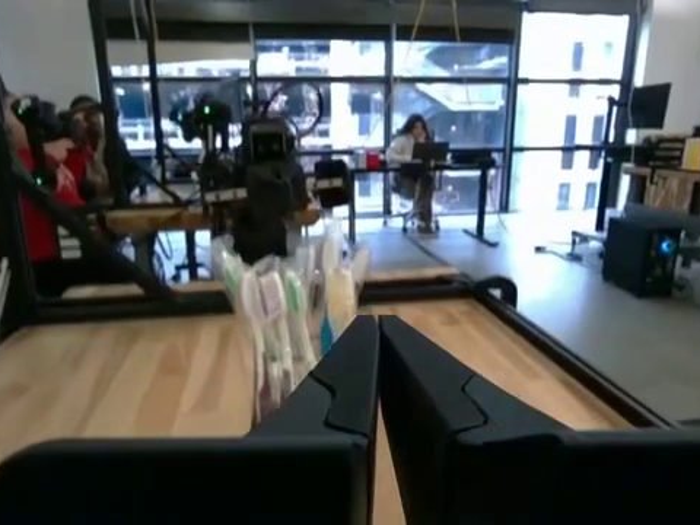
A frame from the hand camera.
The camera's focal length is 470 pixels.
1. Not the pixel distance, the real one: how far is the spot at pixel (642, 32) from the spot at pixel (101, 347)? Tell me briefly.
About 5.41 m apart.
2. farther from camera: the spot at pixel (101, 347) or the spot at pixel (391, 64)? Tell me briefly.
the spot at pixel (391, 64)
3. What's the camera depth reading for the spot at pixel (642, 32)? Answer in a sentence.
I'd estimate 4.46 m.
